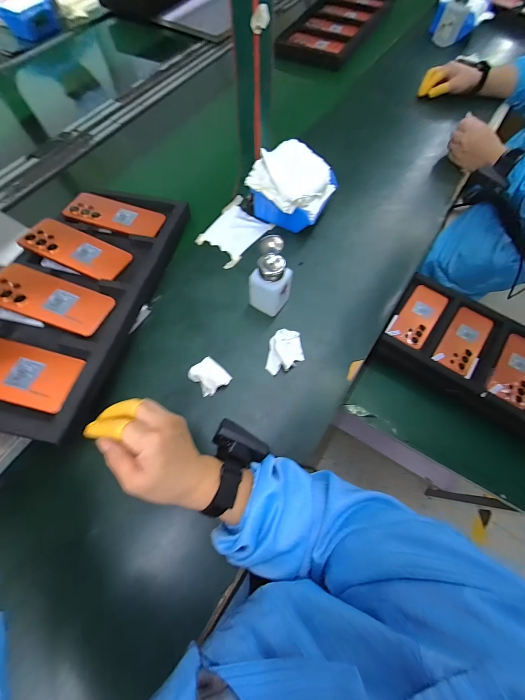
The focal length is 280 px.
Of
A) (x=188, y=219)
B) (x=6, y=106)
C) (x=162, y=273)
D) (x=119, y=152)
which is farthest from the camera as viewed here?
(x=6, y=106)

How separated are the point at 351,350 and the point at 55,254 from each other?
52.0cm

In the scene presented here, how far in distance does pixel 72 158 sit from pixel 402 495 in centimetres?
153.0

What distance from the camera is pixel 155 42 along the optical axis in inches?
37.96

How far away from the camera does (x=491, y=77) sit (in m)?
0.673

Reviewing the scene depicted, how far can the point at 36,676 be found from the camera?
1.035 feet

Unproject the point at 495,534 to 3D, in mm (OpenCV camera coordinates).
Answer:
(867, 688, 1035)

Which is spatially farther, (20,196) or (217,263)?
(20,196)

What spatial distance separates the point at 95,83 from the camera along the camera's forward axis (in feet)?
4.256

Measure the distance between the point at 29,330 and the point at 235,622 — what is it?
45.2 centimetres

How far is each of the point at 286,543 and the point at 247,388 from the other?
0.688ft

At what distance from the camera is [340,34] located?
850mm

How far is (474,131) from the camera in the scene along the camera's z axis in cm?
56.9

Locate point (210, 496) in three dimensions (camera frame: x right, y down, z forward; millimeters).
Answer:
(-57, 159, 302)

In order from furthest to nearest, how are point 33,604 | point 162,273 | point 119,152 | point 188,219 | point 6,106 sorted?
point 6,106 → point 119,152 → point 188,219 → point 162,273 → point 33,604

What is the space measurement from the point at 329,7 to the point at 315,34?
24.3 centimetres

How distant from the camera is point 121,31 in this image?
38.36 inches

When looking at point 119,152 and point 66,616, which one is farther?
point 119,152

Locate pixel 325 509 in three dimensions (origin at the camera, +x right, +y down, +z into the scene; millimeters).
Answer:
(73, 183, 320)

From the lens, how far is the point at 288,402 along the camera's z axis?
437 mm

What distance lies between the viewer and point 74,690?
1.077ft

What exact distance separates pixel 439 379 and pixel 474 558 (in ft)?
1.625

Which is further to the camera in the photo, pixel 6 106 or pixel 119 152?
pixel 6 106
